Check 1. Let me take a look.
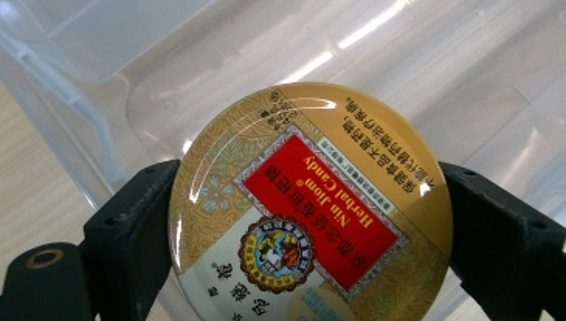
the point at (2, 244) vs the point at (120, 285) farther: The point at (2, 244).
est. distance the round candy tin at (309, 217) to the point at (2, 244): 218 millimeters.
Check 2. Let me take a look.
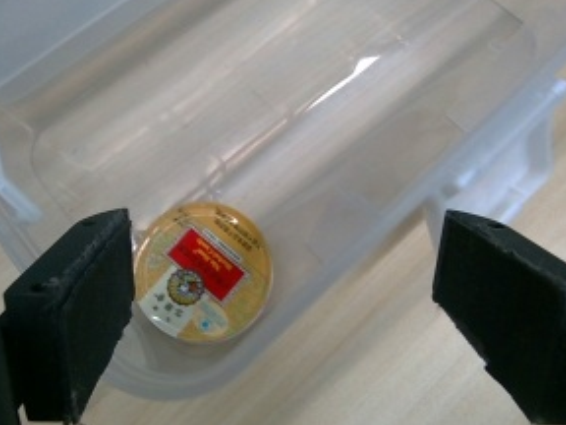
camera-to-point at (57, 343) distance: 63 millimeters.
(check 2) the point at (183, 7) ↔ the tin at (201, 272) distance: 187 millimeters.
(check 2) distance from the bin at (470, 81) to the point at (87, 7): 259 millimeters.
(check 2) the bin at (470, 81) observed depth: 283 millimeters.
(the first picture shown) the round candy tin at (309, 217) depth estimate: 79 millimeters.
